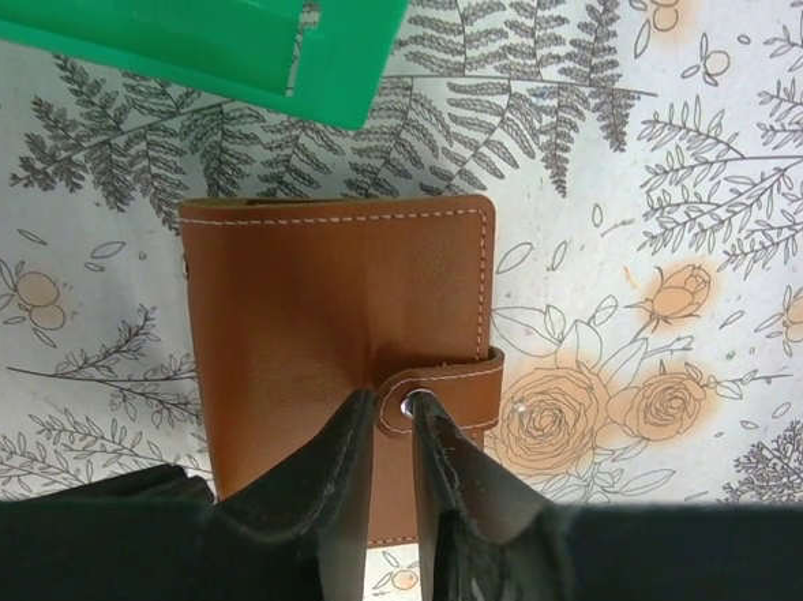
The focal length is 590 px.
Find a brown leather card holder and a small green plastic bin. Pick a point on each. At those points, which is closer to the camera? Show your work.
Brown leather card holder: at (340, 286), depth ≈ 14.5 cm
Small green plastic bin: at (207, 44), depth ≈ 10.4 cm
Comparison: 10.4 < 14.5
Answer: small green plastic bin
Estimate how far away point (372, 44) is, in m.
0.097
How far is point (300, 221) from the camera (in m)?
0.137
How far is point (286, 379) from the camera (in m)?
0.154
